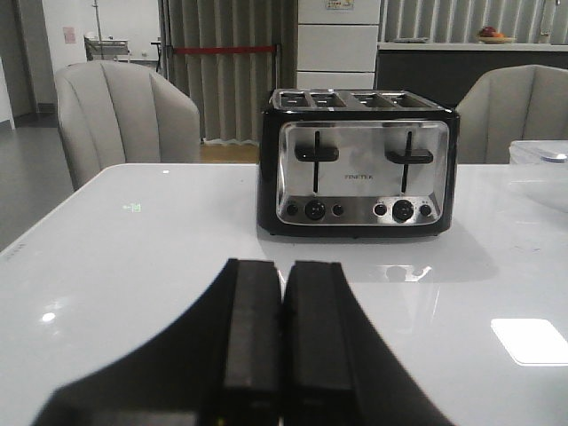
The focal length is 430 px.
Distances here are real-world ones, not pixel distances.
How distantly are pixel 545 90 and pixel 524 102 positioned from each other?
7.4 cm

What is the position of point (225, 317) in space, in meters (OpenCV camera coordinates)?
(-0.012, 0.025, 0.088)

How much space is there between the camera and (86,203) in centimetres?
69.5

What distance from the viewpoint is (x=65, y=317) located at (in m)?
0.42

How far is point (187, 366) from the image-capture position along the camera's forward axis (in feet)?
0.23

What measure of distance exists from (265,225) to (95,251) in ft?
0.70

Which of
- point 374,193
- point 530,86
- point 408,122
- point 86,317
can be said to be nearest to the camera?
point 86,317

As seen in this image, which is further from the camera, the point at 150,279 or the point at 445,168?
the point at 445,168

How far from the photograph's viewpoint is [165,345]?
76 mm

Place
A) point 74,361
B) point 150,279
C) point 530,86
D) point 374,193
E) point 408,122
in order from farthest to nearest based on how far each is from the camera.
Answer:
point 530,86, point 374,193, point 408,122, point 150,279, point 74,361

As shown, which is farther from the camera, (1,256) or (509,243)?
(509,243)

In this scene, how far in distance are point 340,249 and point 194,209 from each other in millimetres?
250

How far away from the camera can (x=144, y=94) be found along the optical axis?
149.7 cm

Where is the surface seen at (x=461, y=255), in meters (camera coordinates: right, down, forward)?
(0.221, 0.078, 0.549)

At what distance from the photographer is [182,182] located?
0.80 m

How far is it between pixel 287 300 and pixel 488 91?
172.2 cm

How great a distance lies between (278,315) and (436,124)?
0.49m

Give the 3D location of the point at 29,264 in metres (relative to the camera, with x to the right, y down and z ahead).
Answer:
(-0.299, 0.084, 0.514)

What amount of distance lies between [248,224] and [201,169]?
11.10 inches

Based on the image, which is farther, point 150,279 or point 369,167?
point 369,167

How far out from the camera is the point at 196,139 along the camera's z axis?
1.57 m

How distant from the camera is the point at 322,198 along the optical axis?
1.835ft

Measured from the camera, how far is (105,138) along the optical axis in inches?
56.46
